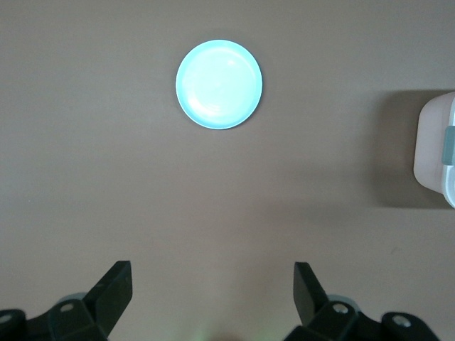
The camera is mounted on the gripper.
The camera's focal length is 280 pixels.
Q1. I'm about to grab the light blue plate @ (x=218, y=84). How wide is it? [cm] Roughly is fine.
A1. 19 centimeters

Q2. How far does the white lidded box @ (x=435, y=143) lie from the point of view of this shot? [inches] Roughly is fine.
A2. 20 inches

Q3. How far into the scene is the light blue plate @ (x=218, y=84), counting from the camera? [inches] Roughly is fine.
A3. 24 inches

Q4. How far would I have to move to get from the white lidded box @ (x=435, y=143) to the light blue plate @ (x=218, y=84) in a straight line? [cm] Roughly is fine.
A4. 44 centimeters

